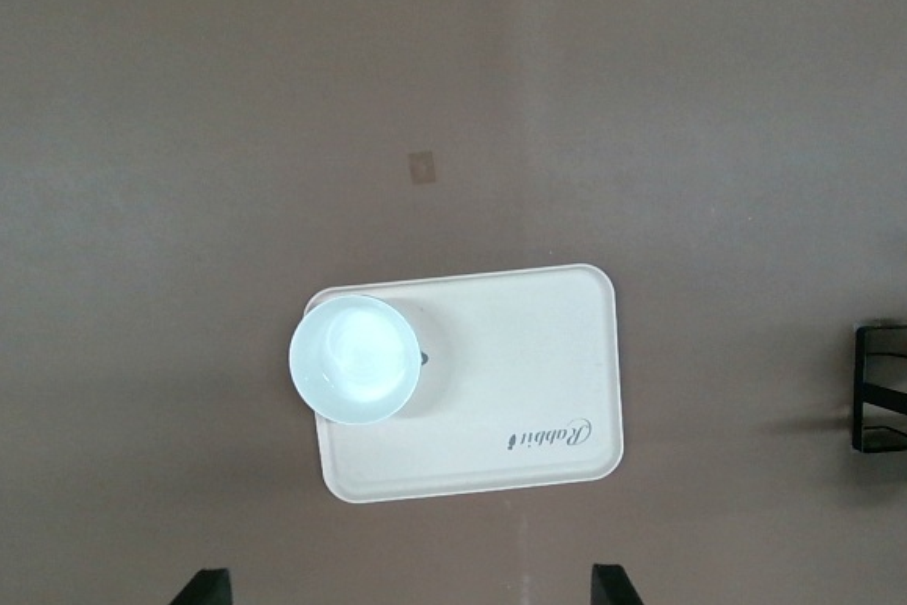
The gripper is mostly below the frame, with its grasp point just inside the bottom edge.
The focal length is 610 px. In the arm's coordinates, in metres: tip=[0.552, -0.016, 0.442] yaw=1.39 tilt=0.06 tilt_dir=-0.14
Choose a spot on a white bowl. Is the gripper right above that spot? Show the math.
White bowl: at (356, 350)
Where the gripper would land: (441, 343)
Error right in the image ≈ -0.083 m
Error up in the image ≈ -0.003 m
Image right, in the arm's axes = (cos(yaw), sin(yaw)) = (cos(1.39), sin(1.39)) = (0.180, 0.984)
Image up, in the arm's axes = (-sin(yaw), cos(yaw)) = (-0.984, 0.180)
Move = error right × image right + error up × image up = -0.083 × (0.180, 0.984) + (-0.003) × (-0.984, 0.180) = (-0.012, -0.082) m
Target = tip + move = (0.552, -0.016) + (-0.012, -0.082) = (0.540, -0.098) m
Length of the move = √((-0.012)² + (-0.082)²) = 0.083 m
Lined up (within 0.02 m)? 0.083 ≥ 0.02, so no
